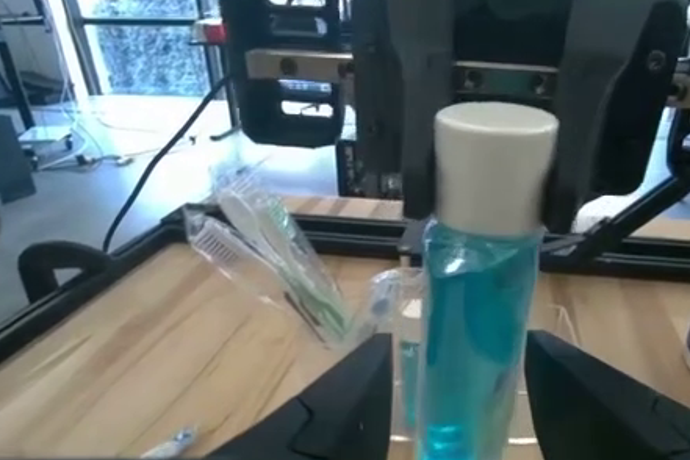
[request] The white cap located at (496, 136) is the target. How far do I shift sideways and vertically to align (centimeters)?
[reply] 0.5 to the right and 4.4 up
[request] What's the depth of the white cap located at (496, 136) in this frame (centimeters)? Digits only.
[reply] 9.7
